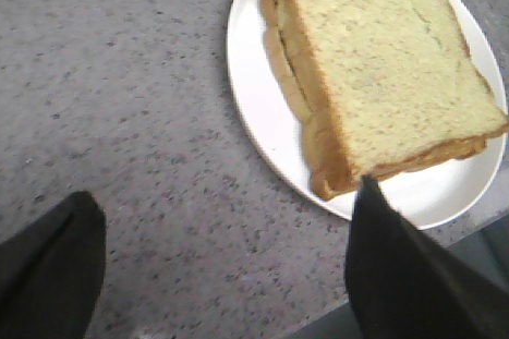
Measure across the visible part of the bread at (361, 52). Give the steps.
Real size ≈ 11.1 cm
Edge pixels: (278, 80), (456, 22)
Size in pixels = √((456 − 278)² + (80 − 22)²) = 187 px
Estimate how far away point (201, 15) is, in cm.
30.1
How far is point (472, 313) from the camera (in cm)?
7.4
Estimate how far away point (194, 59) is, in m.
0.29
